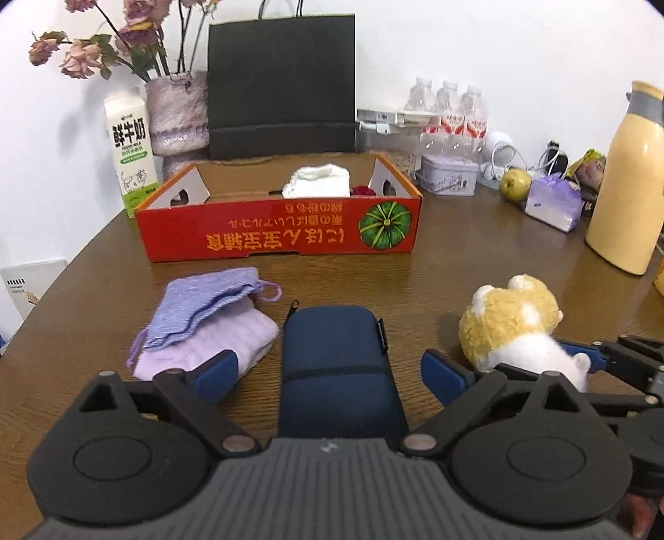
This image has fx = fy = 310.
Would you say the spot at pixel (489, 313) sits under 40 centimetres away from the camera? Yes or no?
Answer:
yes
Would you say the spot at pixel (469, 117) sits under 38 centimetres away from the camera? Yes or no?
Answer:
no
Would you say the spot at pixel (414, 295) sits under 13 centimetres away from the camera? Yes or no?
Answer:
no
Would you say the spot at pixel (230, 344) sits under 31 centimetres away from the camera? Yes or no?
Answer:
yes
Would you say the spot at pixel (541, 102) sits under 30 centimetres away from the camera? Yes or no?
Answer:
no
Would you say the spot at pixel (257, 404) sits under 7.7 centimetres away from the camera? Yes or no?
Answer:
no
